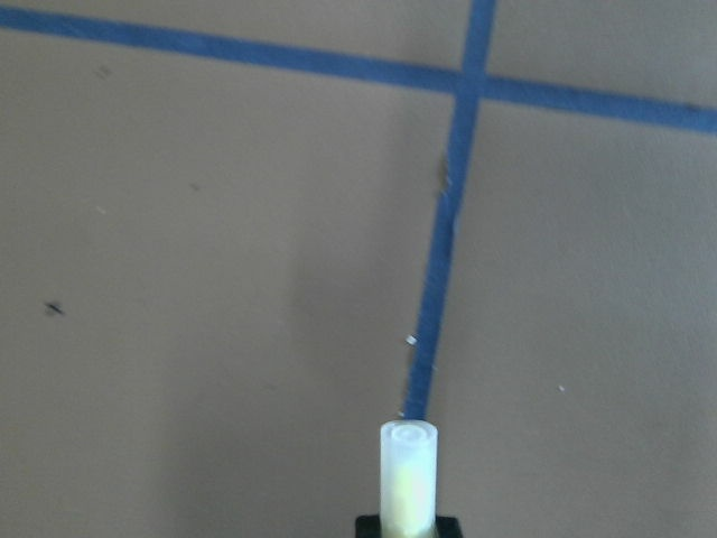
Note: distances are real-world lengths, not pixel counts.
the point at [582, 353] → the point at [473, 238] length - 2.5 in
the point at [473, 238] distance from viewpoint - 8.5 in
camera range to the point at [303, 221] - 8.7 in
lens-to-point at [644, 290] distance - 8.2 in
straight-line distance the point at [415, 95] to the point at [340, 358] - 4.5 in
